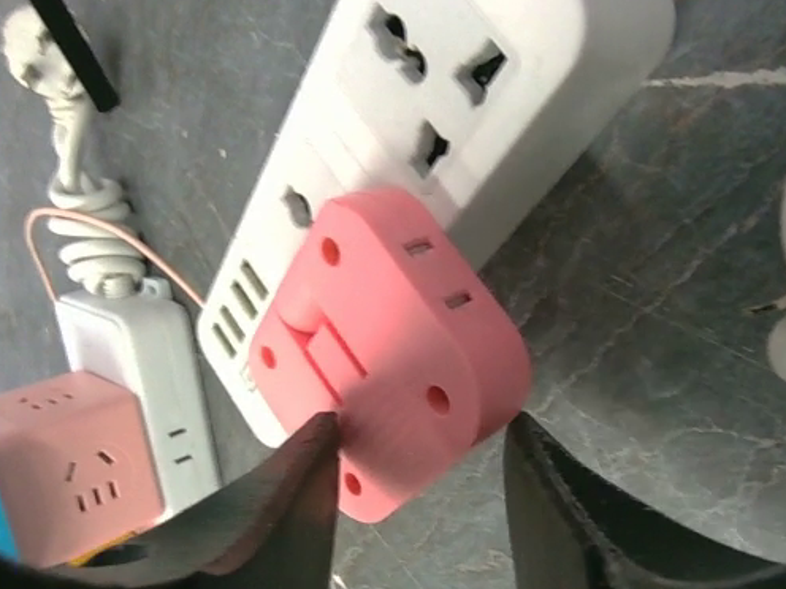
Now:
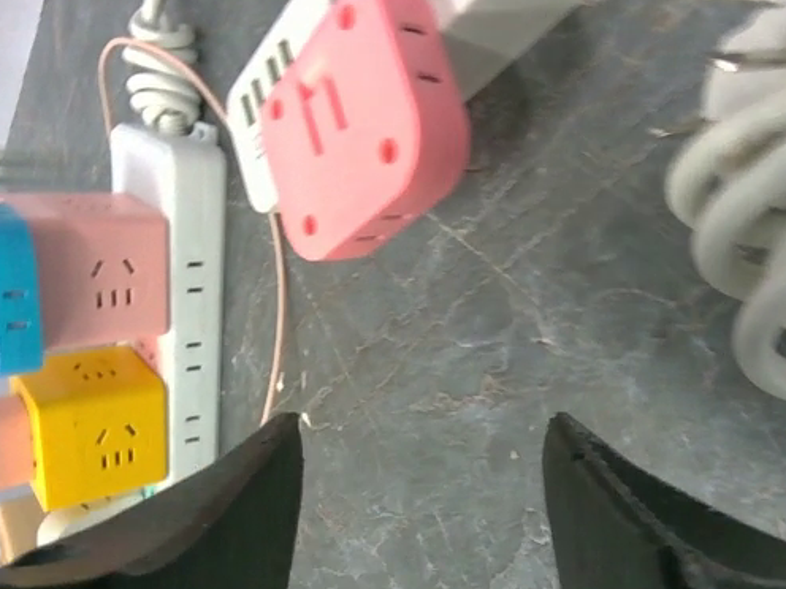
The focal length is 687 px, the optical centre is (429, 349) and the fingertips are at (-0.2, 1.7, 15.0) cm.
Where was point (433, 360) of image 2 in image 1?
[476, 515]
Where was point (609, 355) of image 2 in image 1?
[698, 504]
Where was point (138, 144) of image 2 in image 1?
[87, 318]
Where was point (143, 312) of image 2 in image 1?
[132, 501]
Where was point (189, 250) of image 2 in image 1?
[167, 420]
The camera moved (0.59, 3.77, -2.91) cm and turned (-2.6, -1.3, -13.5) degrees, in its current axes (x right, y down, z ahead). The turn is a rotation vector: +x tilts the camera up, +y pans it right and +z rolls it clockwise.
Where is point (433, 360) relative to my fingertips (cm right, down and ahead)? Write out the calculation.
In image 1: (476, 515)
Lens distortion: small
Corrected for the turn = (476, 515) rotated by (2.6, 1.3, 13.5) degrees = (455, 491)
Shift in y = 491 - 360 = 131 px
Pixels from centre = 491 - 349 = 142 px
Depth = (focal length · move down - pixels from centre · move ahead) / shift = (687 · 3.77 - 142 · (-2.91)) / 131 = (2589.99 - (-413.22)) / 131 = 3003.21 / 131 = 22.9 cm
Right of the camera = (x - centre x) · depth / focal length = (433 - 429) · 22.9 / 687 = 0.1 cm
Down from the camera = (y - centre y) · depth / focal length = (360 - 349) · 22.9 / 687 = 0.4 cm
From the fingertips = (right, down, depth) - fingertips = (0.1, 0.4, 22.9) - (-0.2, 1.7, 15.0) = (0.3, -1.3, 7.9) cm
Between the fingers? no
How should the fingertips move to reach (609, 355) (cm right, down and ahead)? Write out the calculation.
In image 1: (698, 504)
Lens distortion: small
Corrected for the turn = (698, 504) rotated by (2.6, 1.3, 13.5) degrees = (673, 533)
Shift in y = 533 - 355 = 178 px
Pixels from centre = 533 - 349 = 184 px
Depth = (focal length · move down - pixels from centre · move ahead) / shift = (687 · 3.77 - 184 · (-2.91)) / 178 = (2589.99 - (-535.44)) / 178 = 3125.43 / 178 = 17.6 cm
Right of the camera = (x - centre x) · depth / focal length = (609 - 429) · 17.6 / 687 = 4.6 cm
Down from the camera = (y - centre y) · depth / focal length = (355 - 349) · 17.6 / 687 = 0.2 cm
From the fingertips = (right, down, depth) - fingertips = (4.6, 0.2, 17.6) - (-0.2, 1.7, 15.0) = (4.8, -1.5, 2.6) cm
Between the fingers? no
